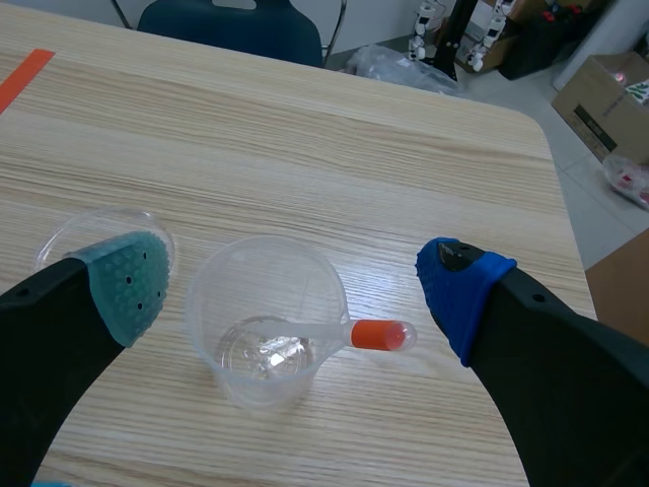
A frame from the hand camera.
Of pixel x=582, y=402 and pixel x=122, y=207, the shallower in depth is pixel x=582, y=402.
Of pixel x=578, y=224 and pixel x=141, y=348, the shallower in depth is pixel x=141, y=348.
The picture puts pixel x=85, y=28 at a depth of 16.4 inches.
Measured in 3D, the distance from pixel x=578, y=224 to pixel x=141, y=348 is 59.7 inches.
